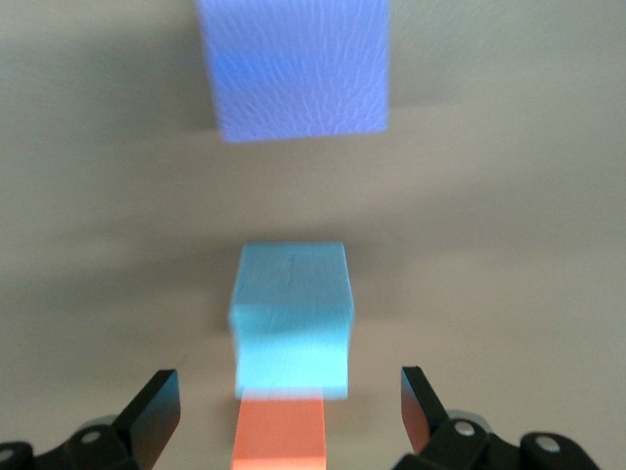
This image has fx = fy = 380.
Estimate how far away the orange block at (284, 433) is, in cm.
26.5
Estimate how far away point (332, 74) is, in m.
0.127
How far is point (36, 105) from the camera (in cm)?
18.8
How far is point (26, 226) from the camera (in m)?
0.221
